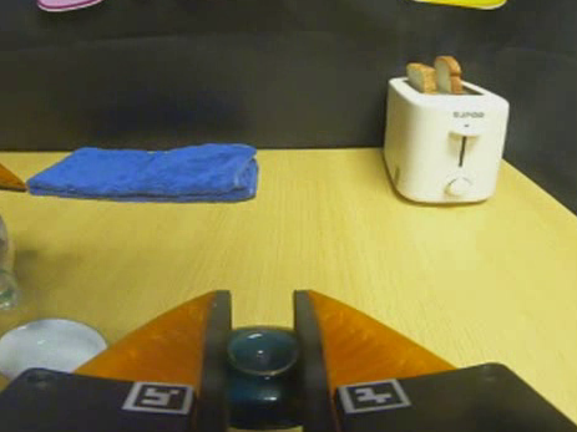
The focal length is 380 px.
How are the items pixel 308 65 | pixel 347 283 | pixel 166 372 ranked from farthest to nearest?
1. pixel 308 65
2. pixel 347 283
3. pixel 166 372

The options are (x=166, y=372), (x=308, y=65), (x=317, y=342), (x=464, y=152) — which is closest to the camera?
(x=166, y=372)

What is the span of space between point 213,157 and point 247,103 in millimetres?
104

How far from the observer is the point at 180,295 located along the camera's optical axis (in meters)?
0.317

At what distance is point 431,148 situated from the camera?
1.292ft

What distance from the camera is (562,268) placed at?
31.2 centimetres

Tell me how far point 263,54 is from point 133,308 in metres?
0.402

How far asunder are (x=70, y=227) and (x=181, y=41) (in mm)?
321

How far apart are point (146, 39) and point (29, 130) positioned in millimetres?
321

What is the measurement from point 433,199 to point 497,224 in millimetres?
92

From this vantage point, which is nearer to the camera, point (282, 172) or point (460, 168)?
point (460, 168)

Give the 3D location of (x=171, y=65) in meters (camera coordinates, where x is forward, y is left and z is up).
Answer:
(0.483, 0.167, 0.243)

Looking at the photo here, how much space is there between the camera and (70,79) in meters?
0.486

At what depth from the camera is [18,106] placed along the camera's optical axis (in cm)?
51.7

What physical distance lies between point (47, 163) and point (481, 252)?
2.215 ft

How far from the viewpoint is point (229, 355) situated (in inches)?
4.25

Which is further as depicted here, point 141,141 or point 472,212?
point 141,141

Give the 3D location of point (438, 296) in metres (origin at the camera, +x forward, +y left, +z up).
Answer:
(0.306, -0.132, -0.084)

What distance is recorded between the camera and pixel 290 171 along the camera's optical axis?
538mm

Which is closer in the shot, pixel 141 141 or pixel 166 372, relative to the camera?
pixel 166 372

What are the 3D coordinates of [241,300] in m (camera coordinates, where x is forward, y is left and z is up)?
(0.315, 0.039, -0.083)

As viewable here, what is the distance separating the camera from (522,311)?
0.891ft

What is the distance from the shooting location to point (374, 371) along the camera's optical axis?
0.091 meters
